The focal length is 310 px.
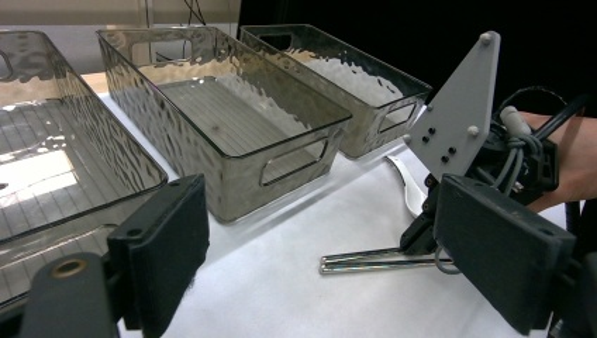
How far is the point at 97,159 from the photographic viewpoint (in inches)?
11.30

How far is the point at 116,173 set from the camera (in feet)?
0.905

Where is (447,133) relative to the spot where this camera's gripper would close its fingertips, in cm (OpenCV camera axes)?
(8.7, -3.1, 8.5)

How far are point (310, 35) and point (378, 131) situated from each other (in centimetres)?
26.6

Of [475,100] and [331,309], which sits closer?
[475,100]

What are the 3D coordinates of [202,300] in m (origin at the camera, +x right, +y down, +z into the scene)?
(-0.068, 0.092, 0.213)

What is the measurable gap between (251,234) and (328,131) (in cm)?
11.9

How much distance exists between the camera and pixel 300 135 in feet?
0.854

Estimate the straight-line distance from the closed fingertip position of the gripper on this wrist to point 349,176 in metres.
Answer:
0.250

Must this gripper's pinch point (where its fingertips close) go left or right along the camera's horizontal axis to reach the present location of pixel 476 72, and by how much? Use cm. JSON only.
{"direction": "right", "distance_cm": 9.6}

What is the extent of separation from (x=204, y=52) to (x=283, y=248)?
31.9 centimetres

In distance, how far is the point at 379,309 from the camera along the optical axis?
0.778 feet

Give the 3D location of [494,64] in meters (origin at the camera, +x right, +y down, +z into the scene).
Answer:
(0.111, -0.059, 0.172)

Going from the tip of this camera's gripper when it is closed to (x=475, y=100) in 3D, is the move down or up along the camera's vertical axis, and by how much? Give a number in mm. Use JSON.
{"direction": "up", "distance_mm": 48}

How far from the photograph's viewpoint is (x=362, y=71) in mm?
502

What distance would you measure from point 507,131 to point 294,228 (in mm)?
180

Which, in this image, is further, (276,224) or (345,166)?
(345,166)

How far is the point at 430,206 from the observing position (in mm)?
266

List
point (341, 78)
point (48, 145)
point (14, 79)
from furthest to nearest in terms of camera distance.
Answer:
point (341, 78) > point (14, 79) > point (48, 145)

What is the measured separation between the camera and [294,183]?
308mm

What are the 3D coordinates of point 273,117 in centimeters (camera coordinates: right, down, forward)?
(-3.2, -6.8, 40.2)

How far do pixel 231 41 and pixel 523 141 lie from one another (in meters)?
0.361

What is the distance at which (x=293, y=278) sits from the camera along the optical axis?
24.2 cm

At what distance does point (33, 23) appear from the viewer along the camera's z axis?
1.251 meters

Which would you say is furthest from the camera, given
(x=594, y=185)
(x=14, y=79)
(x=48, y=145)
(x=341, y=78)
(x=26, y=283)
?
(x=341, y=78)

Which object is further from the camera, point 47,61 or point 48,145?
point 47,61

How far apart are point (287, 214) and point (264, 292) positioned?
3.25 inches
